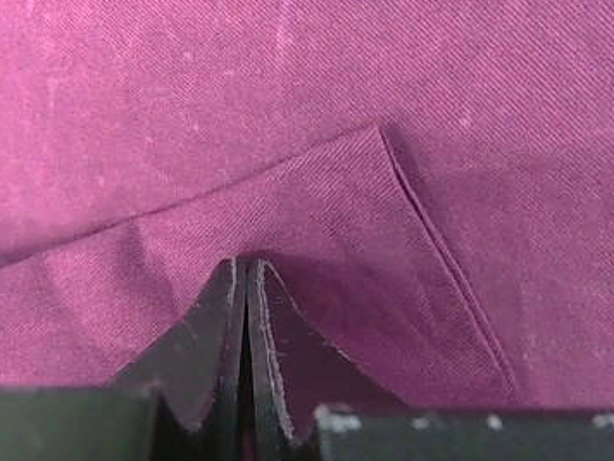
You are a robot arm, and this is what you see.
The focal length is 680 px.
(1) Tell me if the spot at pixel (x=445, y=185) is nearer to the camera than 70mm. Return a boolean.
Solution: false
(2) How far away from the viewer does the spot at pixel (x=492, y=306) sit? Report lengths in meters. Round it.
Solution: Along the camera's viewing axis, the spot at pixel (x=492, y=306) is 0.14m out.
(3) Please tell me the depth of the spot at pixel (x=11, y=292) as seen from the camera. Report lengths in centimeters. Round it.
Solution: The camera is separated from the spot at pixel (x=11, y=292) by 16cm.
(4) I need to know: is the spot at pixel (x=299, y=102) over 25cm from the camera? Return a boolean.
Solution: false
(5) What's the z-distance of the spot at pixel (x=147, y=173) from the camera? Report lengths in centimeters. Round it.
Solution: From the lens, the spot at pixel (x=147, y=173) is about 15cm away.
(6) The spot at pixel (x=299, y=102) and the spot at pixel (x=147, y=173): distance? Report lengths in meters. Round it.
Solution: A string stretched from the spot at pixel (x=299, y=102) to the spot at pixel (x=147, y=173) would measure 0.04m.
